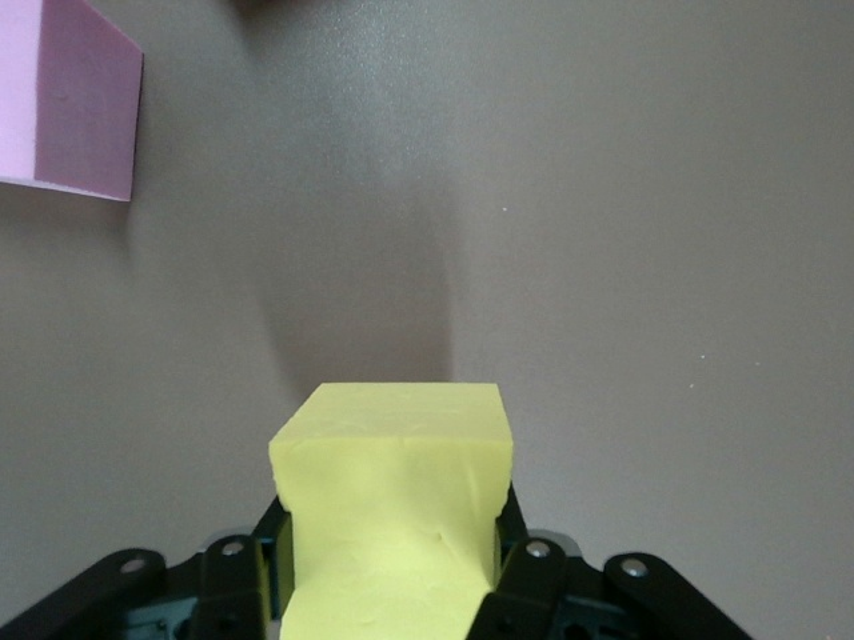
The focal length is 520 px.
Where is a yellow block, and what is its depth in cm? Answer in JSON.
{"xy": [392, 472], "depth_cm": 12.8}
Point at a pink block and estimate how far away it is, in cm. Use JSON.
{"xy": [70, 67], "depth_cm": 16.5}
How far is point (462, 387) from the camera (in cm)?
16.7
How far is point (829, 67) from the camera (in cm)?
23.2
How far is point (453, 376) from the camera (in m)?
0.237
